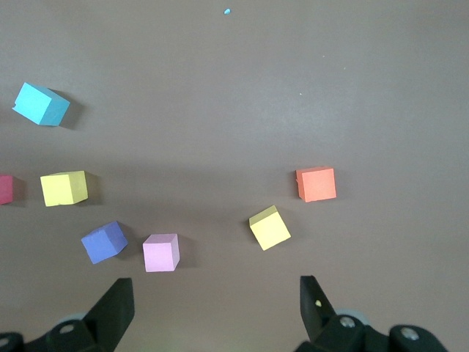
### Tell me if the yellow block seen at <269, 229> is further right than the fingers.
Yep.

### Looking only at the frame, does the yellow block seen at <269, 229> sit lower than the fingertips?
Nope.

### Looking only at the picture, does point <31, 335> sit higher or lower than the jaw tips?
Lower.

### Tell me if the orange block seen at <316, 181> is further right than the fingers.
Yep.

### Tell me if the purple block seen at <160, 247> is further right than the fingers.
Nope.

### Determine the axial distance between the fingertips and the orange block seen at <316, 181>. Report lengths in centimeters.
38.9

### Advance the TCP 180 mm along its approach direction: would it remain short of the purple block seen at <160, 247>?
Yep.

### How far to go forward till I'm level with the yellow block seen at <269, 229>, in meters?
0.396

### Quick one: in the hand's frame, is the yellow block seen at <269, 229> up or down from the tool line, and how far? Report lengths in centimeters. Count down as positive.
9.1

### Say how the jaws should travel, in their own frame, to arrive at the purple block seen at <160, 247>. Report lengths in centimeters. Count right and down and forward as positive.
[-14.1, 13.1, 40.2]

